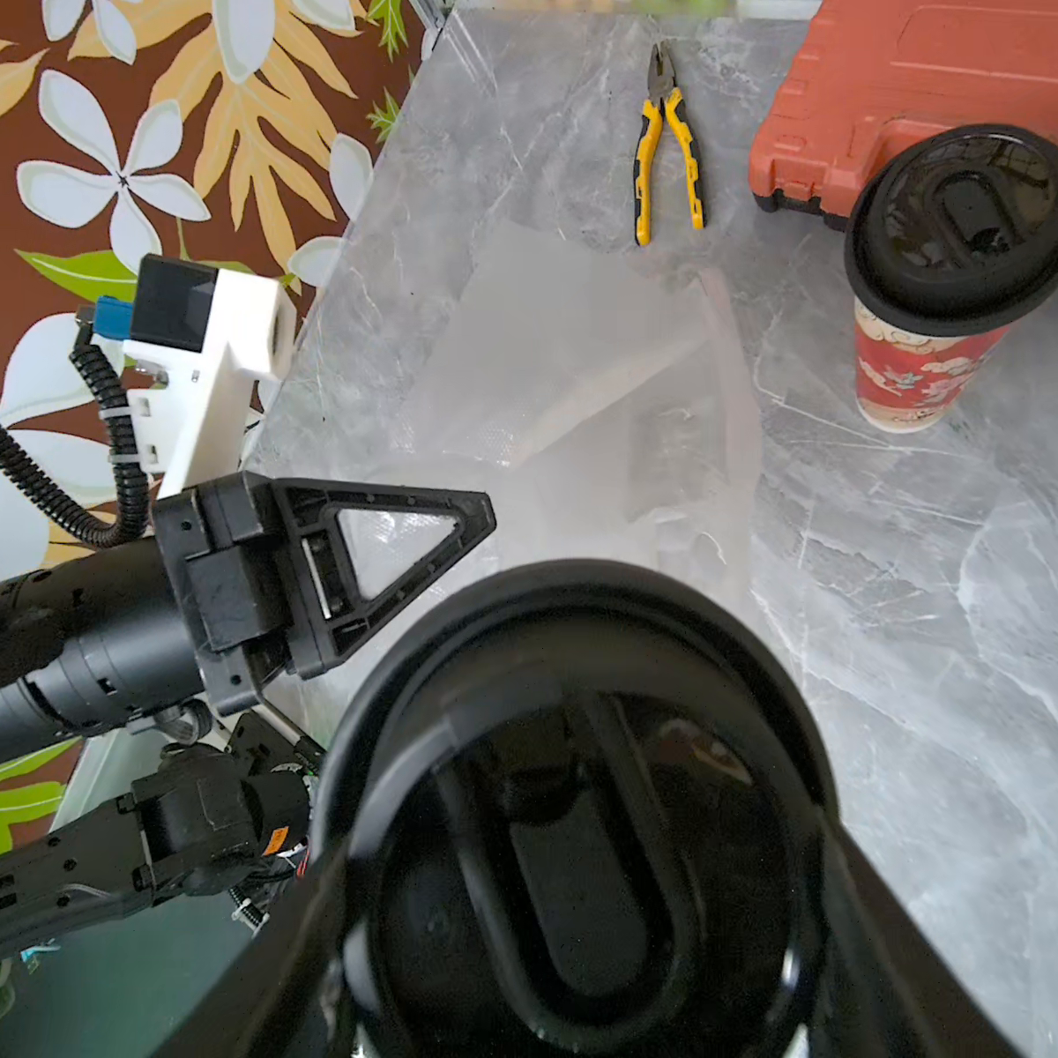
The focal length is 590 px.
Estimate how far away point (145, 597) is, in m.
0.193
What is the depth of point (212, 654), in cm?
17.9
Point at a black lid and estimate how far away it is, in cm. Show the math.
Position in the image: (969, 229)
Endpoints: (897, 157), (1036, 305)
Size in pixels = √((1036 − 897)² + (305 − 157)²) = 203 px
Real size ≈ 8.3 cm
Distance from the camera = focal length × real size / size in pixels = 590 × 8.3 / 203 = 24.1 cm
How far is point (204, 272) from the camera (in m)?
0.208
